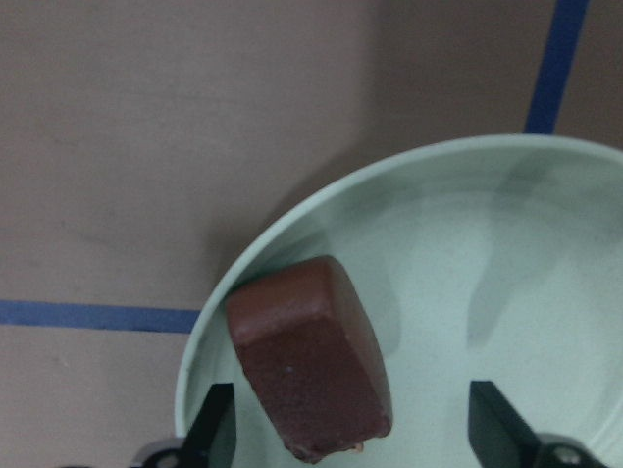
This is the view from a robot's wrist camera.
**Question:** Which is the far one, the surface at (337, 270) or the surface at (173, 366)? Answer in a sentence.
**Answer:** The surface at (173, 366) is the farther one.

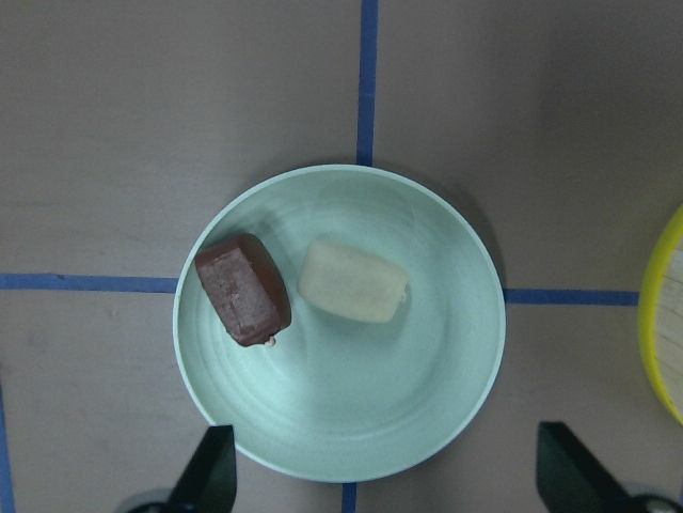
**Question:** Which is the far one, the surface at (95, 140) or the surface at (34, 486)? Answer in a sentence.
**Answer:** The surface at (34, 486) is the farther one.

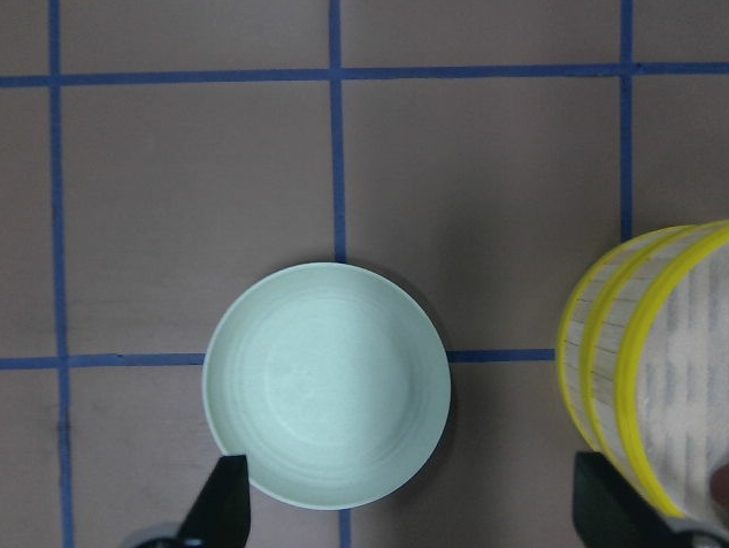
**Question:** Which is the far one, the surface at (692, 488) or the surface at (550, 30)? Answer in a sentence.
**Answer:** The surface at (550, 30) is the farther one.

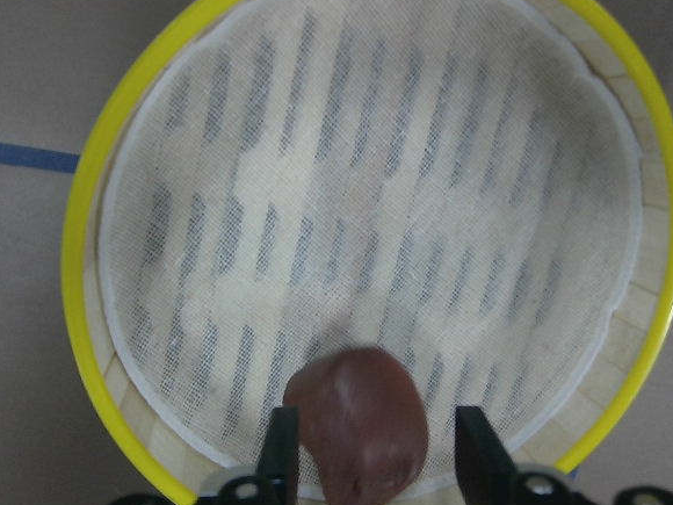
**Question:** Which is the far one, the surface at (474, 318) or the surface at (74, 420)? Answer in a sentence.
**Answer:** The surface at (74, 420) is the farther one.

